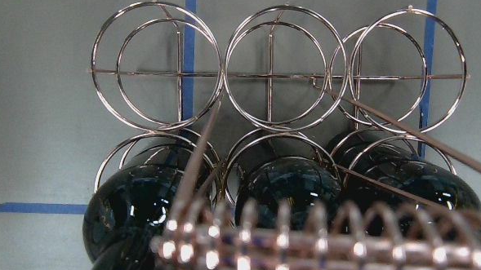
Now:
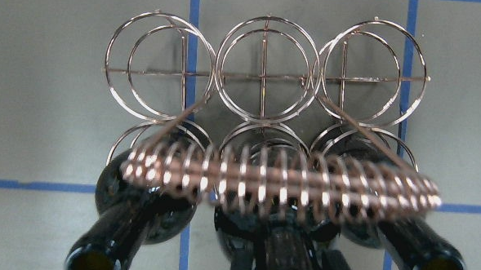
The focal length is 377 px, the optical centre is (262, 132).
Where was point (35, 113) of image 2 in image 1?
[6, 123]
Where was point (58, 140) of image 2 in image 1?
[34, 154]
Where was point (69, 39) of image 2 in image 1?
[44, 36]
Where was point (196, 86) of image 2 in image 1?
[194, 87]
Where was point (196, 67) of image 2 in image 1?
[194, 66]
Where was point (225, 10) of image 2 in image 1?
[226, 1]
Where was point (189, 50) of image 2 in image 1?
[186, 47]
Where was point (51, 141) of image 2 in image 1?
[26, 155]
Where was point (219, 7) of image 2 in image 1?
out of view
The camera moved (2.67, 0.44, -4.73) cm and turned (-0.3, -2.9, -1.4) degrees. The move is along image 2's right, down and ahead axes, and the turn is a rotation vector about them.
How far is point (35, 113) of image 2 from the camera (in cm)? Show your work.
Same point in image 1: (6, 123)
Lens distortion: small
With the camera's turn undone = (6, 123) rotated by (0.3, 2.9, 1.4) degrees = (33, 116)
Shift in y = 116 - 113 = 3 px, too small to triangulate
Depth ≈ 41.5 cm
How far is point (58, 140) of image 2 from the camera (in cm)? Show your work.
Same point in image 1: (34, 154)
Lens distortion: small
With the camera's turn undone = (34, 154) rotated by (0.3, 2.9, 1.4) degrees = (59, 146)
Shift in y = 146 - 140 = 6 px, too small to triangulate
Depth ≈ 41.9 cm
